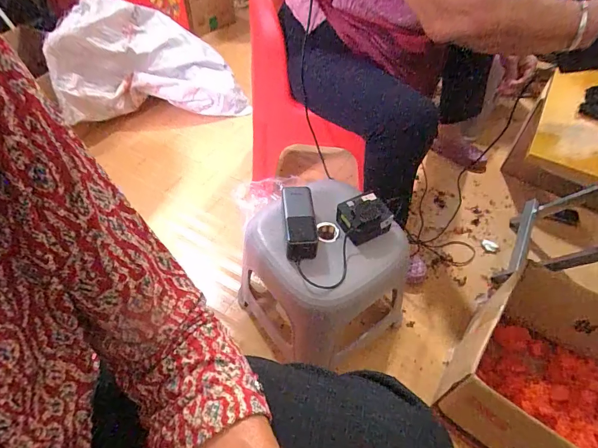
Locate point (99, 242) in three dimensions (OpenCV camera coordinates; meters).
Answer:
(-0.134, 0.012, 0.246)

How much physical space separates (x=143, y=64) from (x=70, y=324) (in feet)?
4.35

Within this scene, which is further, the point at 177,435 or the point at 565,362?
the point at 565,362

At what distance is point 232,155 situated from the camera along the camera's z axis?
1.27 m

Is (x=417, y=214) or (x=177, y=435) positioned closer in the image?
(x=177, y=435)

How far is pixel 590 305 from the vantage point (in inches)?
30.45

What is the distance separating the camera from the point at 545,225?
116.2cm

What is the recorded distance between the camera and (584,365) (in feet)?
2.51

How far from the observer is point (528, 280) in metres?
0.82

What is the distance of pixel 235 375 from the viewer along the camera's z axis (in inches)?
11.28

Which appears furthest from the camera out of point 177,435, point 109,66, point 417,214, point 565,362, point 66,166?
point 109,66

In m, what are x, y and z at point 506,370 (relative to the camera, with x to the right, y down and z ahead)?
(0.443, 0.314, 0.781)

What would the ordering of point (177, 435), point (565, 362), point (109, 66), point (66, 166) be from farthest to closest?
point (109, 66) > point (565, 362) > point (177, 435) > point (66, 166)

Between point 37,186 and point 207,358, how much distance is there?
17.3 centimetres

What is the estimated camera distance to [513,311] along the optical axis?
32.87 inches

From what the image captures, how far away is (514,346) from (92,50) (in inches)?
62.23

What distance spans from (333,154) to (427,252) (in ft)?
1.43

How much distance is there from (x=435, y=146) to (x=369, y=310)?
2.321 feet

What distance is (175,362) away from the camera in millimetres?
294

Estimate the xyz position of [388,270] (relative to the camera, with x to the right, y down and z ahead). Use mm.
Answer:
(153, 79, 627)

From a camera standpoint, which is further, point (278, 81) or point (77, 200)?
point (278, 81)

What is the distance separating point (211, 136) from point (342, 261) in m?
0.94

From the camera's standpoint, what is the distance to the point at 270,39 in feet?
2.93
